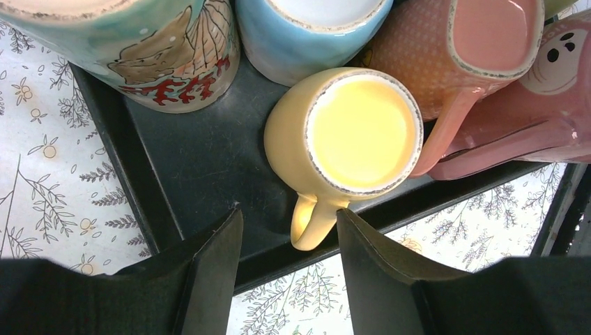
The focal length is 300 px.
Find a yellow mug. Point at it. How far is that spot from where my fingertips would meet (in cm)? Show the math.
Where the fingertips would meet: pixel (292, 208), depth ~ 14.9 cm
Yellow mug: pixel (343, 128), depth ~ 13.1 cm
Ahead = object depth - fingertip depth = 13.1 - 14.9 = -1.8 cm
Right of the fingertips ~ 2.3 cm
Down from the fingertips ~ -3.7 cm
Distance = sqrt(ahead**2 + right**2 + down**2) = sqrt((-1.8)**2 + 2.3**2 + (-3.7)**2) = 4.7 cm
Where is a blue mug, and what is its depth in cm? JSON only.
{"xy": [304, 35], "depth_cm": 14.1}
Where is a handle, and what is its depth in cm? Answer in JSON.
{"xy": [462, 98], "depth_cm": 14.9}
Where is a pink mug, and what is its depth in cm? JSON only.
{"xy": [528, 123], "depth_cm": 16.3}
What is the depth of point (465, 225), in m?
0.26
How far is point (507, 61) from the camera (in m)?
0.14
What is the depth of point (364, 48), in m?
0.19
